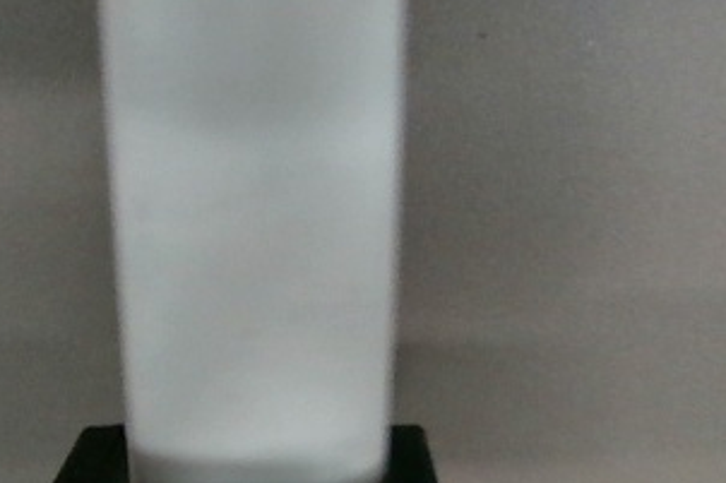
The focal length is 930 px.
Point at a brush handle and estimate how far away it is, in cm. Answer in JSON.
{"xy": [251, 37], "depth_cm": 11.2}
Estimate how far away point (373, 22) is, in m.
0.118
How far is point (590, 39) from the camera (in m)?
0.161
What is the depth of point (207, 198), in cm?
11.8
